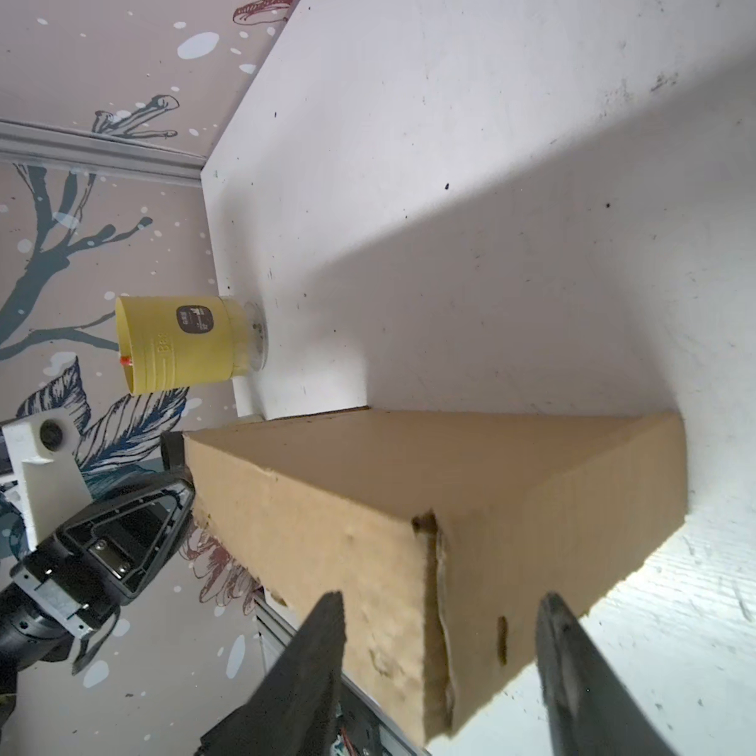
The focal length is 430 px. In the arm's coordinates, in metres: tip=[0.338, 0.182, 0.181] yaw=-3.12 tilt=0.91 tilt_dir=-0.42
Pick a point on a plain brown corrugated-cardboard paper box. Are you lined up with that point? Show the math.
Plain brown corrugated-cardboard paper box: at (444, 515)
Spot straight below the gripper: (700, 454)
Gap right in the picture ≈ -0.013 m
Gap up in the picture ≈ 0.013 m, after correcting for the viewing angle (in raw pixels, the point is below the landing spot)
Picture right, in the arm's axes = (cos(yaw), sin(yaw)) = (cos(-3.12), sin(-3.12)) = (-1.000, -0.022)
Picture up, in the arm's axes = (-sin(yaw), cos(yaw)) = (0.022, -1.000)
Move = gap right × picture right + gap up × picture up = -0.013 × (-1.000, -0.022) + 0.013 × (0.022, -1.000) = (0.013, -0.013) m
New position = tip + move = (0.338, 0.182) + (0.013, -0.013) = (0.351, 0.169) m
Distance to move = √(0.013² + (-0.013)²) = 0.018 m
Lined up (within 0.02 m)? 0.018 < 0.02, so yes
